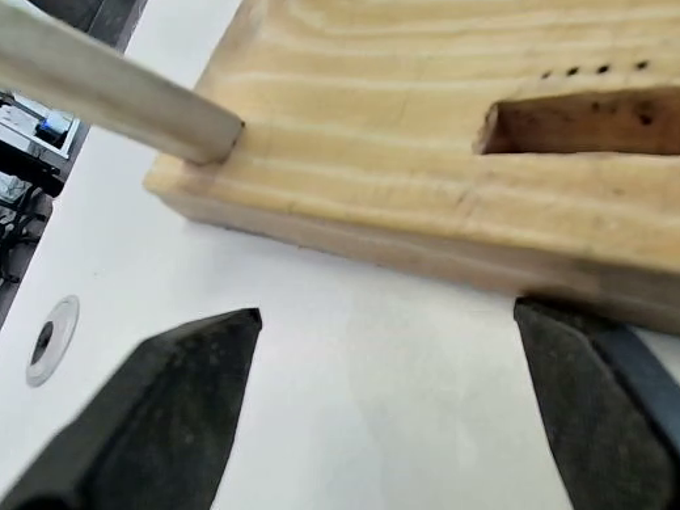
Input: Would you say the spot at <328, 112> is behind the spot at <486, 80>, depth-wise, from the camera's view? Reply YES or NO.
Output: YES.
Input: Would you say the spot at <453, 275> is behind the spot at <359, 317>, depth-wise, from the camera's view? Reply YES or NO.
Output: NO.
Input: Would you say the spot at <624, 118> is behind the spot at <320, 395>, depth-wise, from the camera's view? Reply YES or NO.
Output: NO.
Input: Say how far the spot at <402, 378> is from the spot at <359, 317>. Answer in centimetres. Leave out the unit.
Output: 2.6
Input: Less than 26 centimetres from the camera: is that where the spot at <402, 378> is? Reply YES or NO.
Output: YES.
